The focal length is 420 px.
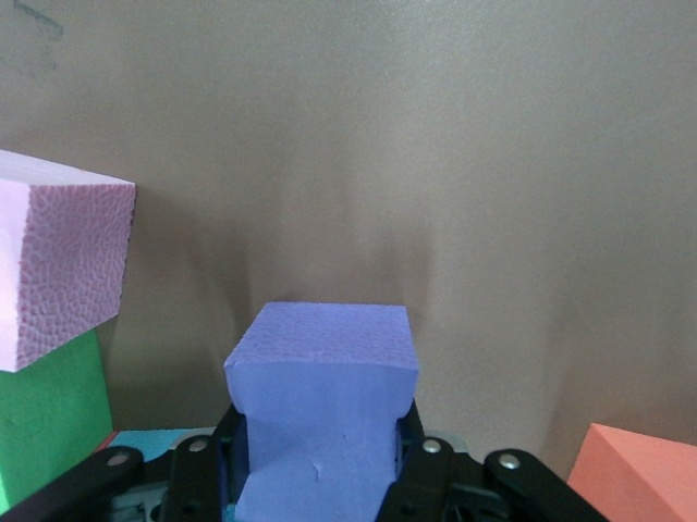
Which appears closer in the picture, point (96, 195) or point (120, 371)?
point (96, 195)

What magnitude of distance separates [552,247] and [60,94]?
0.212 metres

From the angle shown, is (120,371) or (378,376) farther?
(120,371)

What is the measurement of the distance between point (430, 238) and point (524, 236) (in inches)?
1.57

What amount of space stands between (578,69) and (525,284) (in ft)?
0.291

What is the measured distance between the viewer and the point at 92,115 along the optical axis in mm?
170

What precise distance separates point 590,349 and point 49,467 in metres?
0.227

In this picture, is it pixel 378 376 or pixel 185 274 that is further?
pixel 185 274

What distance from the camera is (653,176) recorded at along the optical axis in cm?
17.3

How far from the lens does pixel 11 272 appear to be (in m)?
0.123

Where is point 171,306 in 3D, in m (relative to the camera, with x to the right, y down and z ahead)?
(-0.080, 0.018, 0.186)

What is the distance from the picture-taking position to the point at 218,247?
18.0 centimetres

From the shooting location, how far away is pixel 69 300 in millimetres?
150

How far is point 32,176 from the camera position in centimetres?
13.3

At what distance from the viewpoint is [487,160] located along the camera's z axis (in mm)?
172

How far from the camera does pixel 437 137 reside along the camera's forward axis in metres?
0.170

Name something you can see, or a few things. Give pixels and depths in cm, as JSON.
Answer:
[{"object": "green block", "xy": [49, 413], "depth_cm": 15.9}, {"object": "pink block", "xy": [60, 262], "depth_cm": 14.0}]

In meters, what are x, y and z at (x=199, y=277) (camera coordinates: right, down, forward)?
(-0.066, 0.005, 0.183)
